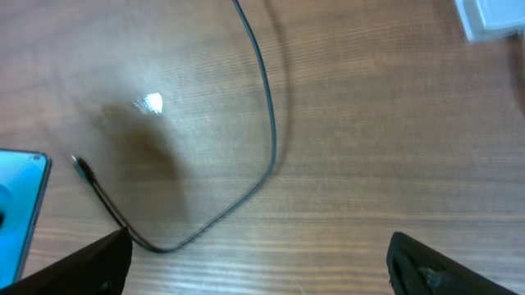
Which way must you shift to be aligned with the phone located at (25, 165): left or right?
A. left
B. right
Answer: A. left
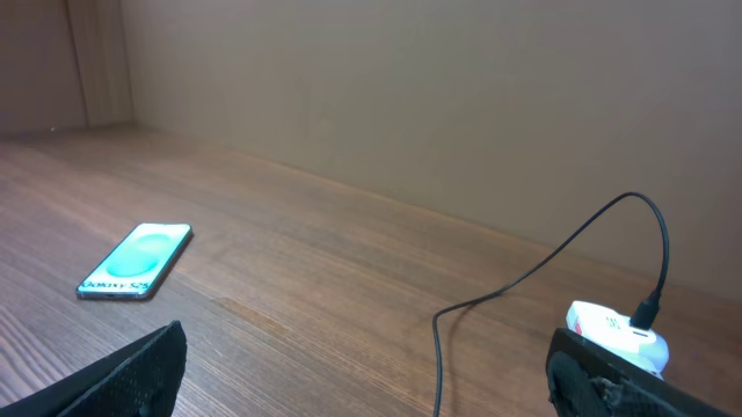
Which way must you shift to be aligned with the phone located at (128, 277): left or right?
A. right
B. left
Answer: B. left
